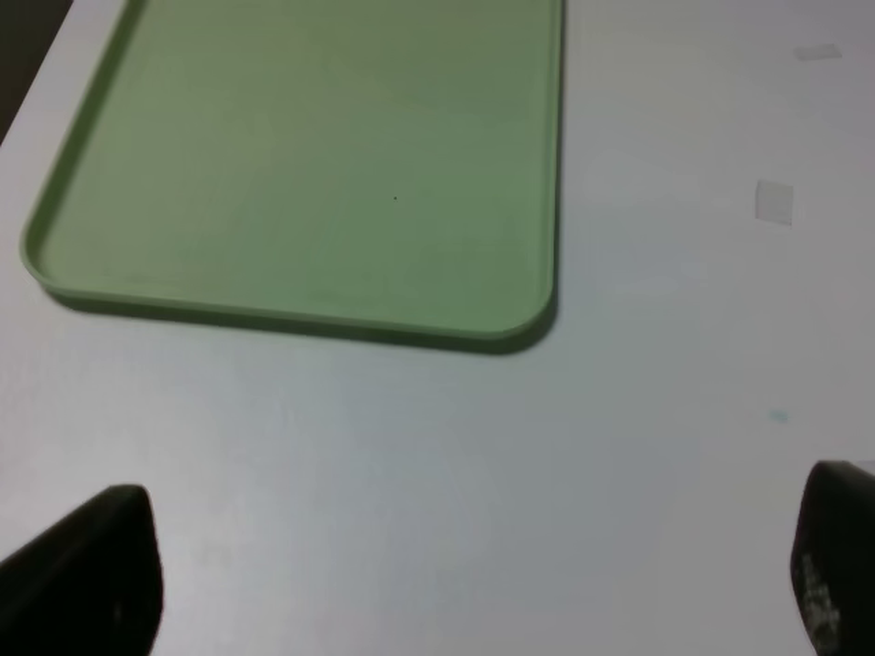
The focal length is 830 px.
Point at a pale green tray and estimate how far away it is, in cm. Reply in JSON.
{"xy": [298, 164], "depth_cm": 45.2}
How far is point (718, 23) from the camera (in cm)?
53.4
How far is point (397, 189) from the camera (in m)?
0.446
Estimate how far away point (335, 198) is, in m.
0.441
